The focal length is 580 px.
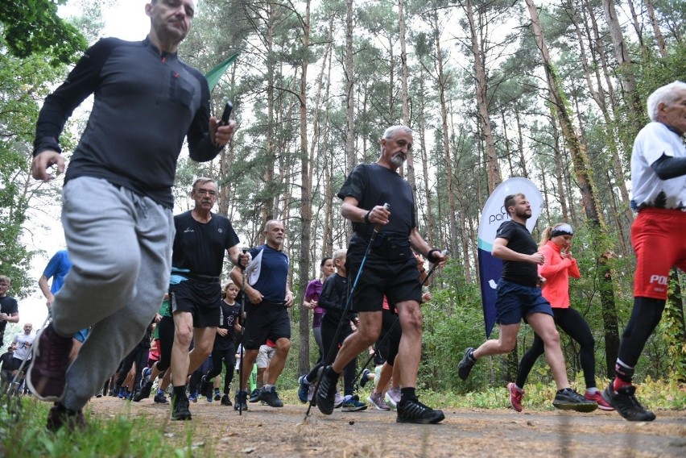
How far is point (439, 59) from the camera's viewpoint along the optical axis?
2728cm

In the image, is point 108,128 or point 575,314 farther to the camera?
point 575,314

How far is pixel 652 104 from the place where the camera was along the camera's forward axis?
4.39 metres

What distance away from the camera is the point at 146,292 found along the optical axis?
2975 millimetres

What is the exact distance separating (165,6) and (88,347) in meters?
1.88

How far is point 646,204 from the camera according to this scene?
13.5 feet

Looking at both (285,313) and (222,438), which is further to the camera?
(285,313)

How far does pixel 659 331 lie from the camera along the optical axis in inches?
378

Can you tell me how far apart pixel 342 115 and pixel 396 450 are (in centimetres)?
3342

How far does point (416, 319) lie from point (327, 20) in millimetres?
26371

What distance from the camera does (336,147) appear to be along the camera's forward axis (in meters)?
38.6

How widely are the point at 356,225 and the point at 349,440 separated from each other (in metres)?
2.28

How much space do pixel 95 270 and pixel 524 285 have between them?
4.49m

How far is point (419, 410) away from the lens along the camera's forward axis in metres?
4.59

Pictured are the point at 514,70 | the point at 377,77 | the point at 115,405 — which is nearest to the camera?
the point at 115,405

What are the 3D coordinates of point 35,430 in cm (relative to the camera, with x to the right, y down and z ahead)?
(-133, 87, 250)

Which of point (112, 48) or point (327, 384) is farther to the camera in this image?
point (327, 384)

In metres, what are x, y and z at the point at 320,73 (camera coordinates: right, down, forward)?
(-1.24, -8.65, 32.28)

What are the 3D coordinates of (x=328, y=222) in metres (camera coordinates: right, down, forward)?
(-0.77, -0.36, 30.02)

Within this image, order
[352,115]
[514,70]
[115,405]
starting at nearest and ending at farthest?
[115,405]
[352,115]
[514,70]

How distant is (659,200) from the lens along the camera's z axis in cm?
406

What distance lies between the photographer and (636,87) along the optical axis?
1140 centimetres

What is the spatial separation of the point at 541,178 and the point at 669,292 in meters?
32.9
